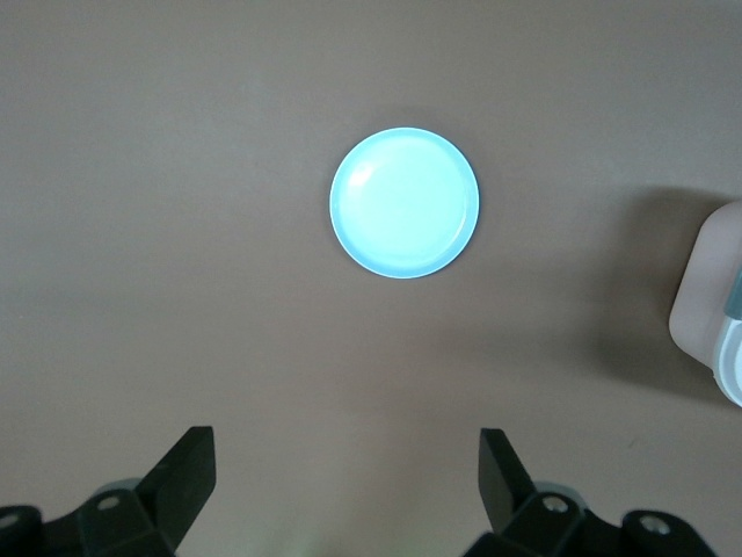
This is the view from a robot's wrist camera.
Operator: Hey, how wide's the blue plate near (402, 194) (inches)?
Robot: 7.3 in
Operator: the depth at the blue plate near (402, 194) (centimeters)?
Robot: 56.9 cm
